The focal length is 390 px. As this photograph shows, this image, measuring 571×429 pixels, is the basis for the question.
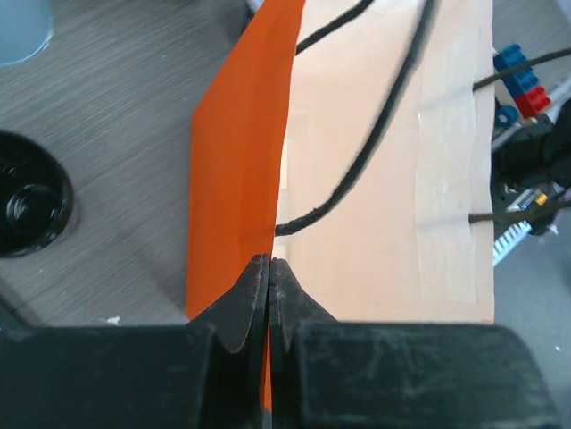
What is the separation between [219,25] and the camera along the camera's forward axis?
44.3cm

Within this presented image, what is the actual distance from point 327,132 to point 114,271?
0.251m

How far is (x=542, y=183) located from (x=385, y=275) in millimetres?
255

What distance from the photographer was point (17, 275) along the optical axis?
350 mm

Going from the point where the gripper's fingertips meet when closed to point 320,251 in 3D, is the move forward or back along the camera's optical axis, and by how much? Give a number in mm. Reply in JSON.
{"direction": "forward", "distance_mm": 239}

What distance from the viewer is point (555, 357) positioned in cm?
52.3

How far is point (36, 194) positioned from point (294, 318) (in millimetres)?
349

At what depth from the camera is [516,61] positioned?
0.507 m

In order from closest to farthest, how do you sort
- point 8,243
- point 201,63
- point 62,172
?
1. point 62,172
2. point 8,243
3. point 201,63

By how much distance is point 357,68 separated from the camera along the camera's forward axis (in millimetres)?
364

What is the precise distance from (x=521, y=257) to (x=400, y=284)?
0.236 m

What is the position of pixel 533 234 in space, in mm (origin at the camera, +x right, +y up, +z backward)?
(343, -28, -540)

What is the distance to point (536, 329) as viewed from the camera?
521 mm

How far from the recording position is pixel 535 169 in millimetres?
476

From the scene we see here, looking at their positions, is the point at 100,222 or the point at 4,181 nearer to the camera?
the point at 4,181

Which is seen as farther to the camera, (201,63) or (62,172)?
(201,63)

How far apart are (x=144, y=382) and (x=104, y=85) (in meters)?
0.433

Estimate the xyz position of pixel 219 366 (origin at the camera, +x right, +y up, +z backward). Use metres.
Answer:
(-0.008, -0.017, -0.043)

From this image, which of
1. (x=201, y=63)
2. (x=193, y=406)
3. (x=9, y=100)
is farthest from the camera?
(x=201, y=63)

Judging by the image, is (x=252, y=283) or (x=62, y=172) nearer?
(x=252, y=283)

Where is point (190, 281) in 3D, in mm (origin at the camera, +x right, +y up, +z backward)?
(-92, -65, -368)

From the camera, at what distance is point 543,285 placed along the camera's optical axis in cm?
53.4

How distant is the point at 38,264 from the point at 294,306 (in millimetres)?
357

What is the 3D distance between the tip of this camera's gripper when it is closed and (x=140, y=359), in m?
0.118

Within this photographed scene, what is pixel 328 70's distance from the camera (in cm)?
35.7

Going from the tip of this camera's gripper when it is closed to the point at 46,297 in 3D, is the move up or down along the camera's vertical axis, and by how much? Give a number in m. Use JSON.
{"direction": "down", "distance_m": 0.060}

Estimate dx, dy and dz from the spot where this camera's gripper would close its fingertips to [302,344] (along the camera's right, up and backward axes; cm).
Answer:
(0.9, 0.6, 11.2)
